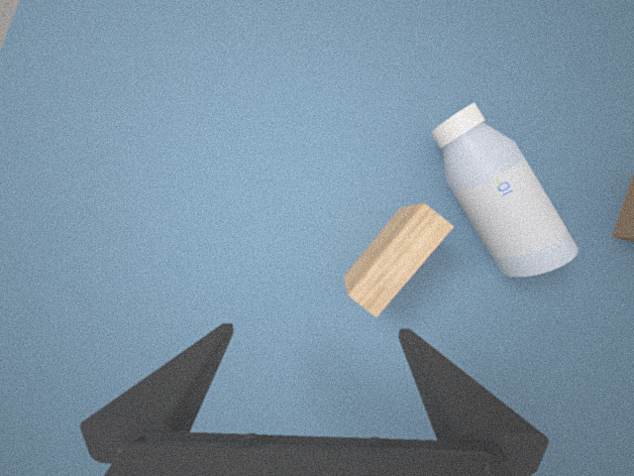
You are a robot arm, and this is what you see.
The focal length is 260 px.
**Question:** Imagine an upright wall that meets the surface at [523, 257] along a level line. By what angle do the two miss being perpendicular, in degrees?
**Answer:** 43°

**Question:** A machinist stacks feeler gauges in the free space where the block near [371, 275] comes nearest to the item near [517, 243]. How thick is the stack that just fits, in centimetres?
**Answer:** 2.5 cm

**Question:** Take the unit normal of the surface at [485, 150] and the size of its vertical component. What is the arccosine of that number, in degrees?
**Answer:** 24°

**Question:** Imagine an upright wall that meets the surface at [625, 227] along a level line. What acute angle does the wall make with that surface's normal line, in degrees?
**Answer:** 90°

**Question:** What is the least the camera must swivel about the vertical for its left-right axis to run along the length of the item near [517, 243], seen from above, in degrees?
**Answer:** 58°

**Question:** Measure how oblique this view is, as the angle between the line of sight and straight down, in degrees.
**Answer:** 5°

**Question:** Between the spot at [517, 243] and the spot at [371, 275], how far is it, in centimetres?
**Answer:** 9.6 cm

